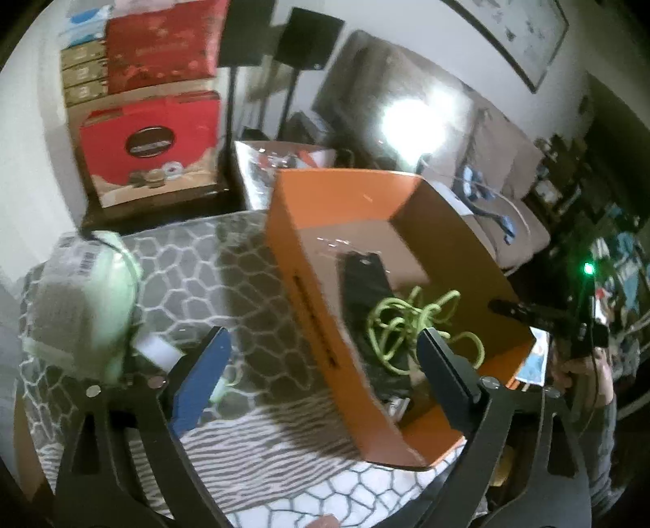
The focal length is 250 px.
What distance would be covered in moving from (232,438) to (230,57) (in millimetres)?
783

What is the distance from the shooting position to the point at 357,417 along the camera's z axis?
0.177 meters

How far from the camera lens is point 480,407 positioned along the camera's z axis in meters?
0.063

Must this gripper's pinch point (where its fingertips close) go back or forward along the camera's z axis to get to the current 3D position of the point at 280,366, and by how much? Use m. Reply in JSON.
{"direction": "forward", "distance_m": 0.097}

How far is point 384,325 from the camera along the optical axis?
0.263 metres

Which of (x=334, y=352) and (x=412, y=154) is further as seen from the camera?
(x=412, y=154)

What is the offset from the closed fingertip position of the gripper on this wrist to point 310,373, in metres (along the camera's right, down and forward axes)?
(-0.012, 0.075, 0.101)

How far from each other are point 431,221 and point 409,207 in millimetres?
46

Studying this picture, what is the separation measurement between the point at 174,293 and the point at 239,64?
641 millimetres

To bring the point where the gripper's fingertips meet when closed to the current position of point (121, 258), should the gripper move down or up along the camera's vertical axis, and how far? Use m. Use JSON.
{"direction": "up", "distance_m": 0.038}

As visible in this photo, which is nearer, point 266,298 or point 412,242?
point 266,298

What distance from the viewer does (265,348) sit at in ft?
0.768

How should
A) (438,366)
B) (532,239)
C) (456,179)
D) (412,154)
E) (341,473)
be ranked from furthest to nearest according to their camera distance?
(532,239) → (456,179) → (412,154) → (341,473) → (438,366)

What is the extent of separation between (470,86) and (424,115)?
733 mm

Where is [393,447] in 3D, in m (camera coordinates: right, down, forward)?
(0.049, 0.130, 0.135)

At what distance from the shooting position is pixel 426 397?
241 millimetres

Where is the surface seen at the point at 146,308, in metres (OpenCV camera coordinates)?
(-0.185, 0.049, 0.213)

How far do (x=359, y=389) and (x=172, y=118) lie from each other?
0.570 m

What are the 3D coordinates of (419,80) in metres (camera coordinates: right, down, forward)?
(0.379, -0.715, 0.744)

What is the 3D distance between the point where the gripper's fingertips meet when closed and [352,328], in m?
0.148

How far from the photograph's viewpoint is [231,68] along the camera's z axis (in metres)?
0.551

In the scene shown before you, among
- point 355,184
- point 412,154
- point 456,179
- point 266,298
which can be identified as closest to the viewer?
point 266,298

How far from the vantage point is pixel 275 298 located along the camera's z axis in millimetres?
270

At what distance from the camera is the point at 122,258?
0.177 metres

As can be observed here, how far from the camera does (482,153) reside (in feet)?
3.646

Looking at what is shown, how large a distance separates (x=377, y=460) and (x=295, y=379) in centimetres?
11.2
